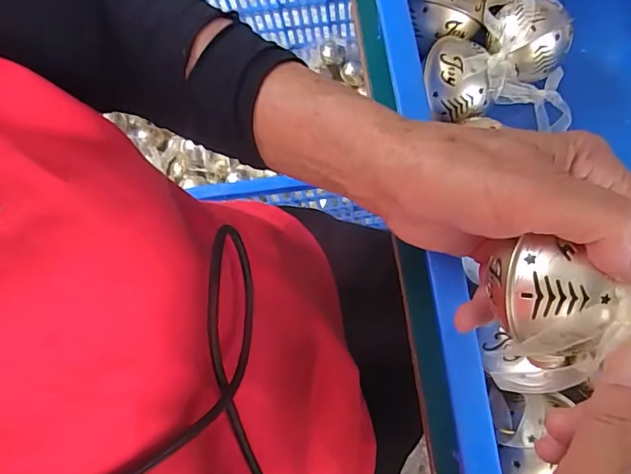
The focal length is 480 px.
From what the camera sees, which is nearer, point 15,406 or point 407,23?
point 15,406

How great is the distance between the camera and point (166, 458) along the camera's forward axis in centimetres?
19.6

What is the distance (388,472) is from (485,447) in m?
0.24

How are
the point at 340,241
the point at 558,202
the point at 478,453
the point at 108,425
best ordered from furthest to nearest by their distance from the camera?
the point at 340,241
the point at 478,453
the point at 108,425
the point at 558,202

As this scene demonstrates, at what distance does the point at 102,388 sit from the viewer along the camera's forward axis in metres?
0.18

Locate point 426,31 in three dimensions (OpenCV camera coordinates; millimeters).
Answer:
(75, -136, 324)

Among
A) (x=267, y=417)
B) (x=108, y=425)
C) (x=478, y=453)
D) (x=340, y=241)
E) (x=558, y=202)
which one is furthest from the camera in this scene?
(x=340, y=241)

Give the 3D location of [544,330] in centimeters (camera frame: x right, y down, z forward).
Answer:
(8.3, 3.4, 16.5)

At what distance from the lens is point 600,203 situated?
14.8 centimetres

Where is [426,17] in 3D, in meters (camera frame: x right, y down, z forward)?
(0.074, -0.143, 0.319)

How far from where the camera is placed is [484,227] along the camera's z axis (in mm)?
171

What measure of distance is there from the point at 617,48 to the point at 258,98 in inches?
11.16

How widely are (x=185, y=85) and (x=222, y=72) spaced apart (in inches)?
0.93

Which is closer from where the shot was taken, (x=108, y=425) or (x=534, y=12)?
(x=108, y=425)

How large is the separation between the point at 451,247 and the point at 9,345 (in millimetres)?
171

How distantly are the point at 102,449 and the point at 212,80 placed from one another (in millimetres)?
170

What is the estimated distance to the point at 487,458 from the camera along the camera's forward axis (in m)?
0.21

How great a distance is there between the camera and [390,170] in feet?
0.61

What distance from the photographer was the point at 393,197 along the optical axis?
0.629 ft

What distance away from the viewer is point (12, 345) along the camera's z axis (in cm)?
15.8

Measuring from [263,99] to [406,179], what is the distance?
3.48 inches

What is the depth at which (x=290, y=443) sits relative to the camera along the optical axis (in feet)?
0.99

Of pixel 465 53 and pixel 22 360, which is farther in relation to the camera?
pixel 465 53
